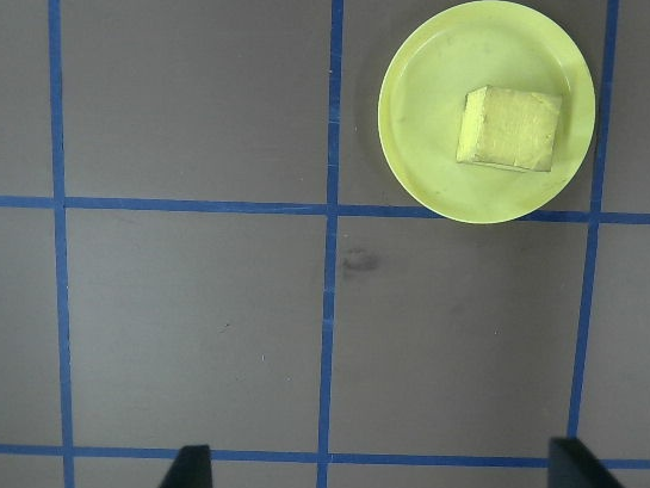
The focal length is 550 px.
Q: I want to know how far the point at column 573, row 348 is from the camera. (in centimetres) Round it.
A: 51 cm
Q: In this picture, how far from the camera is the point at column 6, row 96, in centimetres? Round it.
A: 49 cm
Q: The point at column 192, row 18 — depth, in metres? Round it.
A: 0.48 m
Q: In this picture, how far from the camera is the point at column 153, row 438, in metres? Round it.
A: 0.53 m
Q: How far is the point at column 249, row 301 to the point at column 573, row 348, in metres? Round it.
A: 0.31 m
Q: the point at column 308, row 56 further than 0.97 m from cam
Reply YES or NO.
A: NO
